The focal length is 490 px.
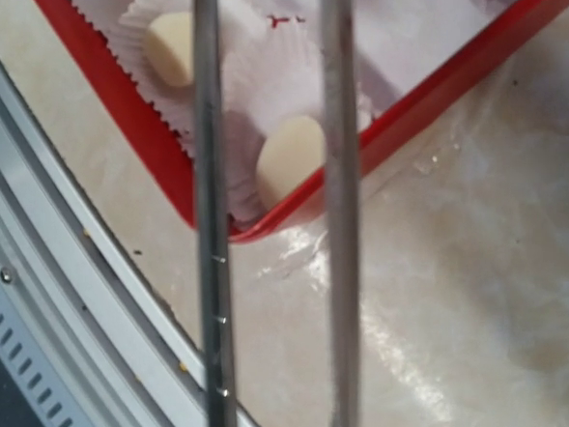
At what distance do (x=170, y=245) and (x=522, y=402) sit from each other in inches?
6.61

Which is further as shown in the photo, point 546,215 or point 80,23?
point 80,23

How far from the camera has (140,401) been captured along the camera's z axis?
24.3 centimetres

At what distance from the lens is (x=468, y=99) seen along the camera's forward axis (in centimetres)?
17.7

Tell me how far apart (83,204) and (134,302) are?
0.190 feet

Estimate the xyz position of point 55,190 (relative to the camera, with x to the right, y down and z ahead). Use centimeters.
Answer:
(-12.4, -1.2, 25.2)

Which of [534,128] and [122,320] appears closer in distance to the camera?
[534,128]

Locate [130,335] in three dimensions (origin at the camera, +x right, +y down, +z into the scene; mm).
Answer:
(-78, 62, 240)

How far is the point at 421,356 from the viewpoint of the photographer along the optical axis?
192 millimetres

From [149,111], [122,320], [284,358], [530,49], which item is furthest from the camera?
[122,320]

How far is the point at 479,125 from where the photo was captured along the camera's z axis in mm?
177

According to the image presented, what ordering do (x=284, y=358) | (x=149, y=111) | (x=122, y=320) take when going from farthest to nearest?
(x=122, y=320) > (x=284, y=358) > (x=149, y=111)

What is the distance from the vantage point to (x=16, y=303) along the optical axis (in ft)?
0.880

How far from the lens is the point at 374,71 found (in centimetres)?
18.0

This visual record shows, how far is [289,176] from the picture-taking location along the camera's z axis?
7.16 inches

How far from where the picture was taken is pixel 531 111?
0.557ft

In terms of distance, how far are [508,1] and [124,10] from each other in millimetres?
160

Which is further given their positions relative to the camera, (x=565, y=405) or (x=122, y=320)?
(x=122, y=320)

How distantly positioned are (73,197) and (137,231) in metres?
0.045

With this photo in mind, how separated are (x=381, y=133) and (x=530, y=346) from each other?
0.108 metres

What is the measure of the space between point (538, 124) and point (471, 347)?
89mm

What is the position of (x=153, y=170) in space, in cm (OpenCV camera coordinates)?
(-4.4, -1.4, 16.0)

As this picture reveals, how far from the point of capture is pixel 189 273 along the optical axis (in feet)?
0.741
